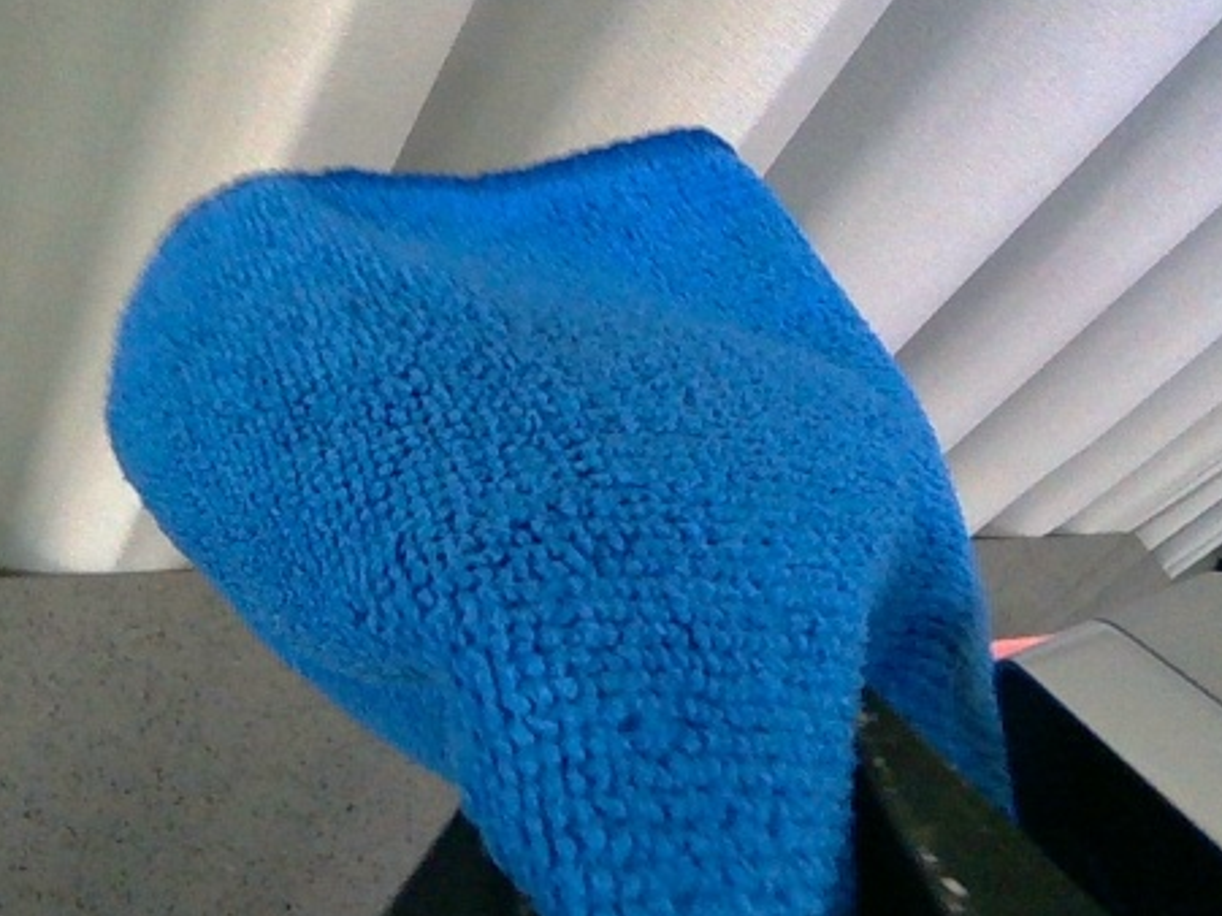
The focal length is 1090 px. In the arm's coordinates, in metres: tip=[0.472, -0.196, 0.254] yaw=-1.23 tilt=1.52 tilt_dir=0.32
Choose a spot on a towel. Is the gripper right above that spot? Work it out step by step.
Towel: at (545, 453)
Going straight down, the gripper lands at: (684, 704)
Offset right in the image ≈ -0.024 m
Offset up in the image ≈ -0.004 m
Image right, in the arm's axes = (cos(yaw), sin(yaw)) = (cos(-1.23), sin(-1.23)) = (0.334, -0.942)
Image up, in the arm's axes = (-sin(yaw), cos(yaw)) = (0.942, 0.334)
Move = offset right × image right + offset up × image up = -0.024 × (0.334, -0.942) + (-0.004) × (0.942, 0.334) = (-0.012, 0.021) m
Goal = tip + move = (0.472, -0.196) + (-0.012, 0.021) = (0.460, -0.175) m
Distance to move = √((-0.012)² + 0.021²) = 0.024 m
Lined up (within 0.02 m)? 0.024 ≥ 0.02, so no
